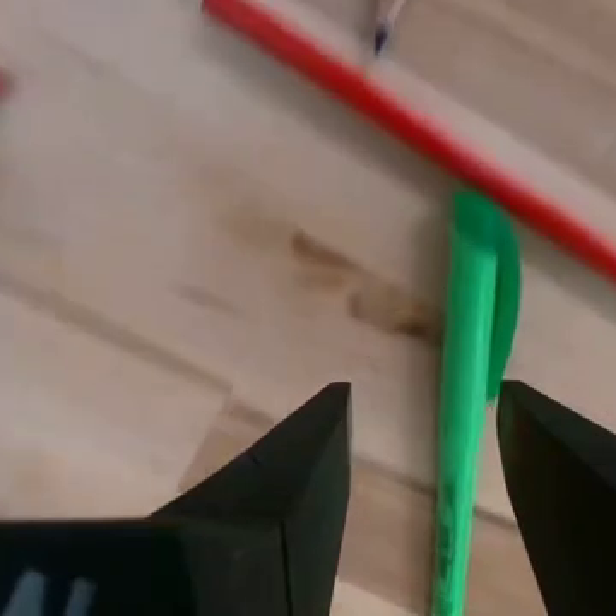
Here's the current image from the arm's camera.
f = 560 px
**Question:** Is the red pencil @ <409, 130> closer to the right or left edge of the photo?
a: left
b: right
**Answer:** b

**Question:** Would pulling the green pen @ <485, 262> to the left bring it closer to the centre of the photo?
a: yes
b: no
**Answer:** a

